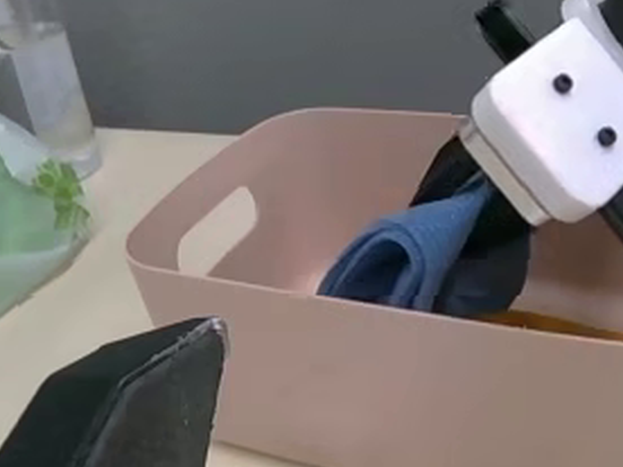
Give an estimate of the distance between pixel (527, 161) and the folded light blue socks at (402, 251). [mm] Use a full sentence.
The estimated distance from the folded light blue socks at (402, 251) to pixel (527, 161) is 79 millimeters.
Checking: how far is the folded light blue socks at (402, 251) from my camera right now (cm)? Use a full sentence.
The folded light blue socks at (402, 251) sits 32.6 centimeters from the camera.
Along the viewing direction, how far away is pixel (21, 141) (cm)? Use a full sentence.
Pixel (21, 141) is at a depth of 56.3 centimeters.
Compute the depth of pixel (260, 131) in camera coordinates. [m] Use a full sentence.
The estimated depth of pixel (260, 131) from the camera is 0.472 meters.
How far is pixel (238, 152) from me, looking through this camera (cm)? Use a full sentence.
The z-distance from the camera to pixel (238, 152) is 46.3 centimeters.
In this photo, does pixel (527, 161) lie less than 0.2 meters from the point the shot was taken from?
Nope
